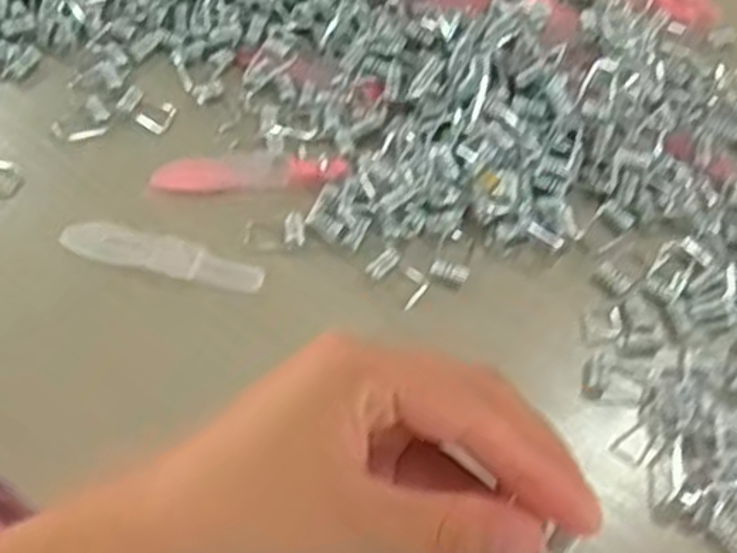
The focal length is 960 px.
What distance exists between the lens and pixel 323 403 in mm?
252

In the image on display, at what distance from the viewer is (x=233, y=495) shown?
25.5 centimetres

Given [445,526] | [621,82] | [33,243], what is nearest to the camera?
[445,526]

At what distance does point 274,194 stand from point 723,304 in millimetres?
178

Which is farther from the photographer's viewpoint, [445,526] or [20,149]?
[20,149]

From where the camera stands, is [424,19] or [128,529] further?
[424,19]

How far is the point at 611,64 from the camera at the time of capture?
1.337ft

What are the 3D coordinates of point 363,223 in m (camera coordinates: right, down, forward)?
(-0.002, -0.021, 0.379)

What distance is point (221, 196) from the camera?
15.19 inches

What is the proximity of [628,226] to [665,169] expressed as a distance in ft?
0.103

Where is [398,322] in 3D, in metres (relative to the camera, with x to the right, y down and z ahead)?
(0.011, 0.018, 0.368)

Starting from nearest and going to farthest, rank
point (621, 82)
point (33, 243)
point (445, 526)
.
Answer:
point (445, 526) < point (33, 243) < point (621, 82)

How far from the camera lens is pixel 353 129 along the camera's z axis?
40.5cm

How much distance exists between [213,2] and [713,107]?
220 millimetres

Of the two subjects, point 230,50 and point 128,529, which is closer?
point 128,529

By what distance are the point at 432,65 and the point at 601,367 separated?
0.143 m

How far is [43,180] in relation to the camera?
1.254 feet

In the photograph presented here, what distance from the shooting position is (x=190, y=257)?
0.363 m

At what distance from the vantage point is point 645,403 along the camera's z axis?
354mm

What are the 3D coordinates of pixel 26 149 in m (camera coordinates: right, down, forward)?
(-0.141, -0.052, 0.390)

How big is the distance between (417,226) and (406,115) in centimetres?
5.2

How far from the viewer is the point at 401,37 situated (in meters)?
0.416

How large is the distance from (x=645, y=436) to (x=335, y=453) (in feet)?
0.475
